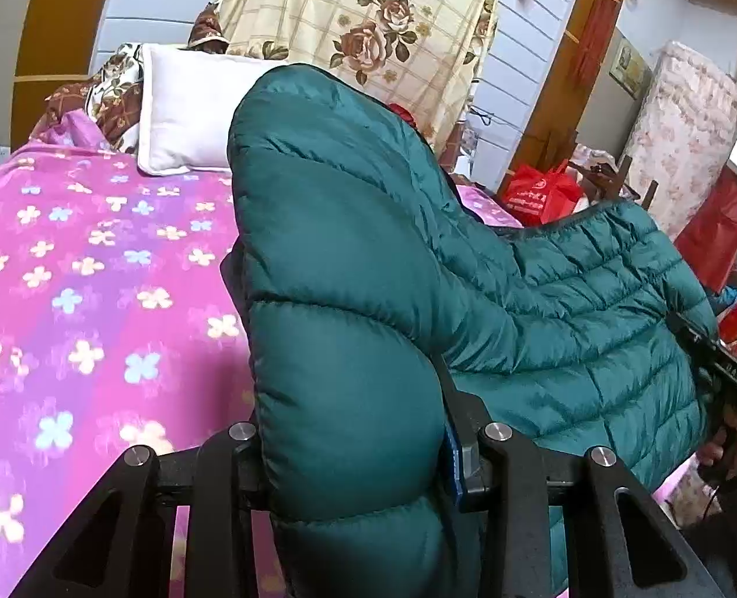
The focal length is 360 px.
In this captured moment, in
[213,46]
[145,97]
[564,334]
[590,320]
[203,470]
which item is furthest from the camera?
[213,46]

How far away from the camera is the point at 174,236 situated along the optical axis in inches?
18.39

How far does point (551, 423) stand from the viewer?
0.517ft

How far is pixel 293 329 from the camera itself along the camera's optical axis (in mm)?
76

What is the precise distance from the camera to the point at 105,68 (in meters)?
0.686

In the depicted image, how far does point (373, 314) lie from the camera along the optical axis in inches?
3.55

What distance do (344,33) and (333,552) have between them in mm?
1214

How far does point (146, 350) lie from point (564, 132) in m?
1.877

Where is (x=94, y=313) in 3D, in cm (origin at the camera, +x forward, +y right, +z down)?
(30.1, -29.0, 2.0)

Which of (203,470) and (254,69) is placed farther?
(254,69)

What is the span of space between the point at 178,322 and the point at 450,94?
1.145m

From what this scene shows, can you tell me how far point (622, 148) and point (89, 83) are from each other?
2611 mm

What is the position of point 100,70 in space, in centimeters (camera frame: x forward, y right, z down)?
(69.5, -82.1, -68.0)

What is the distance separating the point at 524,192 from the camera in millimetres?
1493

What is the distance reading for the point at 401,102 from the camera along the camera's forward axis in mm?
1156

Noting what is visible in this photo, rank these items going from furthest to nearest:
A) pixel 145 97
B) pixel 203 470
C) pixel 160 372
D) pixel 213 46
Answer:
pixel 213 46 → pixel 145 97 → pixel 160 372 → pixel 203 470

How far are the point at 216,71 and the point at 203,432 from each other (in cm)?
83.4

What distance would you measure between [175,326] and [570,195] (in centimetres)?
155.8

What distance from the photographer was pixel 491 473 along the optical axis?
7.0cm

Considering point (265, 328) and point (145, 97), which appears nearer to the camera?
point (265, 328)

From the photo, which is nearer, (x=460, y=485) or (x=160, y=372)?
(x=460, y=485)

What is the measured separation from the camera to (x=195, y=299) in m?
0.383

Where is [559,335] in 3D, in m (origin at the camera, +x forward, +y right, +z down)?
(0.195, 0.115, 0.023)
